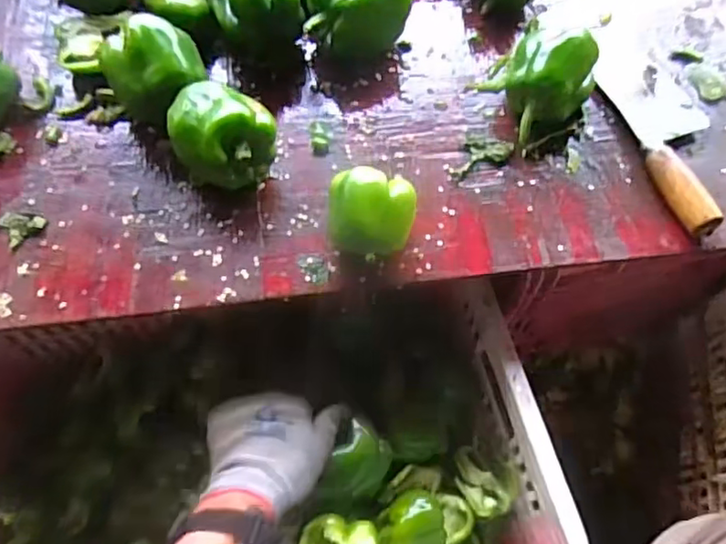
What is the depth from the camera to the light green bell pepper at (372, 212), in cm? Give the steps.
Edge pixels: (370, 166), (370, 259)
True span across the line of sight ≈ 7.5 cm
Apparent span = 259 - 166 = 93 px
Focal length ≈ 630 px
Distance = focal length × true span / apparent span = 630 × 7.5 / 93 = 50.8 cm
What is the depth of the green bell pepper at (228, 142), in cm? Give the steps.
Edge pixels: (166, 130), (277, 130)
True span across the line of sight ≈ 9.5 cm
Apparent span = 277 - 166 = 111 px
Distance = focal length × true span / apparent span = 630 × 9.5 / 111 = 53.9 cm
